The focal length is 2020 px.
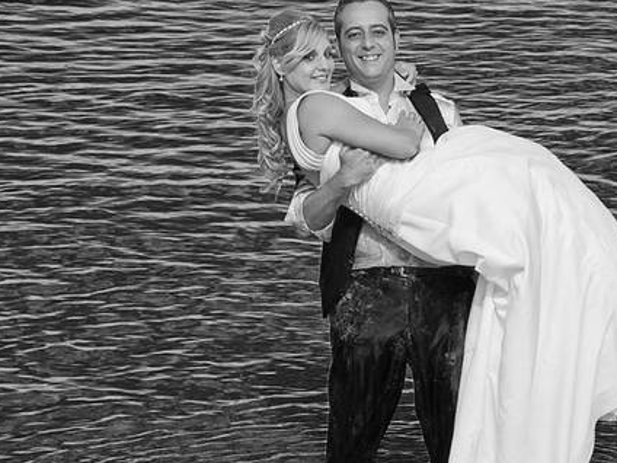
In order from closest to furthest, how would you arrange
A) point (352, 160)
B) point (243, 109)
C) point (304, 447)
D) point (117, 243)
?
point (352, 160)
point (304, 447)
point (117, 243)
point (243, 109)

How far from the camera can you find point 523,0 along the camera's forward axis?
19.6m

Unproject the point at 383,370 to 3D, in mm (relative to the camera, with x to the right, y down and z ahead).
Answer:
(303, 562, 8180)

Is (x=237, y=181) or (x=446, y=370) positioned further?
(x=237, y=181)

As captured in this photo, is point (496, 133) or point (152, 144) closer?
point (496, 133)

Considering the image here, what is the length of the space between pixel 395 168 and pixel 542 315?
0.80 m

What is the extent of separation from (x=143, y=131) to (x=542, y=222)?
8.00m

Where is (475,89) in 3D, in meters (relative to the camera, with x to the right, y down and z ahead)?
(1.37, -1.17, 16.63)

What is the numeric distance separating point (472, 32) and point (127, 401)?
8880 millimetres

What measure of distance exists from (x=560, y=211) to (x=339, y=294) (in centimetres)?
96

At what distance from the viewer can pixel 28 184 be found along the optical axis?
46.2 ft

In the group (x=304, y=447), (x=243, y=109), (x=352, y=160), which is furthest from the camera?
(x=243, y=109)

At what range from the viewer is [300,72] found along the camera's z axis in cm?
779

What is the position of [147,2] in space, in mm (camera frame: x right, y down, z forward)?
(-1548, -2206, 19475)

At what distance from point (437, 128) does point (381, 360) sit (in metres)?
1.00

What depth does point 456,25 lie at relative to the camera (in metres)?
18.7

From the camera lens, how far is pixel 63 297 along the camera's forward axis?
466 inches

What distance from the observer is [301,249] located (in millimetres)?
12729

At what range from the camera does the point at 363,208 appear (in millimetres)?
7810

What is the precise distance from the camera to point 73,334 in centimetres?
1123

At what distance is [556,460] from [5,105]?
9.04 meters

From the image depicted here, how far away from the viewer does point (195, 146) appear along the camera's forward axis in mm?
15023

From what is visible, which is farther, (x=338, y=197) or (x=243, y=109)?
(x=243, y=109)
